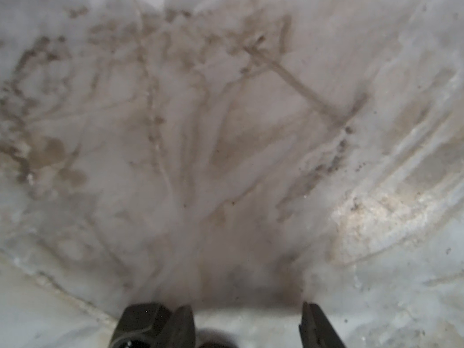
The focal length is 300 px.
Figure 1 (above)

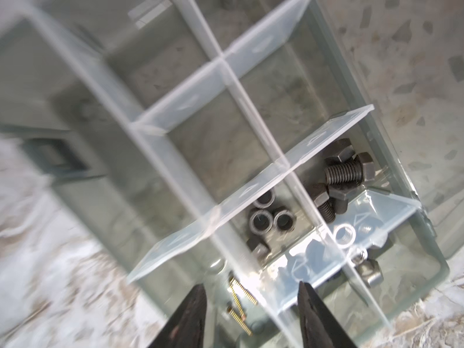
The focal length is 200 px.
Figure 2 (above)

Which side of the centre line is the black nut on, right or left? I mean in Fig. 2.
right
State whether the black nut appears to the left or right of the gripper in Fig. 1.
left
